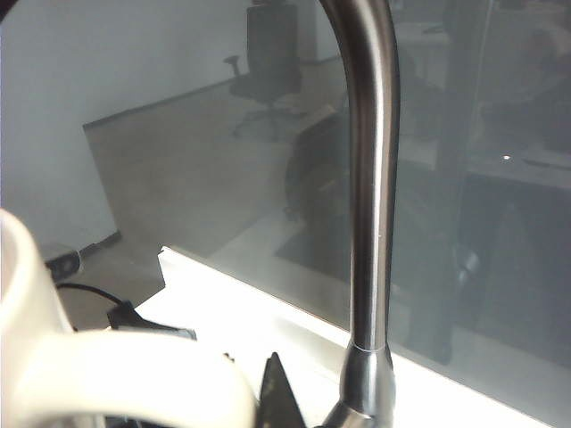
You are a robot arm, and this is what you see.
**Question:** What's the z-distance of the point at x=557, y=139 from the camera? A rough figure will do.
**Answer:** 213 mm, roughly.

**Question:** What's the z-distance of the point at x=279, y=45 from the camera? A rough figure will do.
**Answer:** 292 mm, roughly.

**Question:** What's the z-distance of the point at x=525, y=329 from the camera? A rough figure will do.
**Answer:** 274 mm, roughly.

